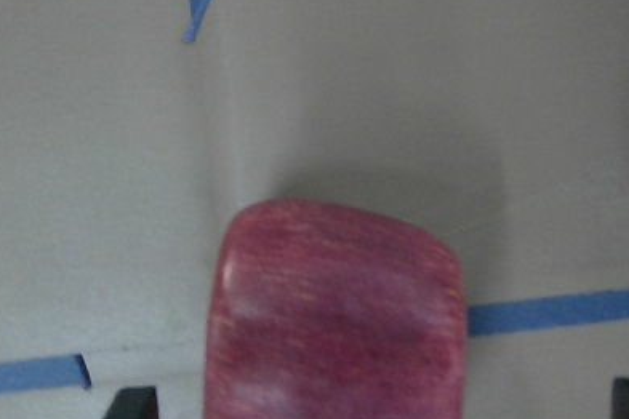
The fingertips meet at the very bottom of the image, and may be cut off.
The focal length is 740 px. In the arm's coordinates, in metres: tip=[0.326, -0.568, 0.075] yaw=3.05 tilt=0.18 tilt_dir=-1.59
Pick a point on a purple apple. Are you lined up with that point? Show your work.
Purple apple: pixel (333, 379)
Going straight down, the gripper lands at: (374, 369)
Offset right in the image ≈ -0.011 m
Offset up in the image ≈ -0.002 m
Image right, in the arm's axes = (cos(yaw), sin(yaw)) = (cos(3.05), sin(3.05)) = (-0.996, 0.091)
Image up, in the arm's axes = (-sin(yaw), cos(yaw)) = (-0.091, -0.996)
Move = offset right × image right + offset up × image up = -0.011 × (-0.996, 0.091) + (-0.002) × (-0.091, -0.996) = (0.011, 0.001) m
New position = tip + move = (0.326, -0.568) + (0.011, 0.001) = (0.337, -0.567) m
Distance to move = √(0.011² + 0.001²) = 0.011 m
Lined up (within 0.02 m)? 0.011 < 0.02, so yes
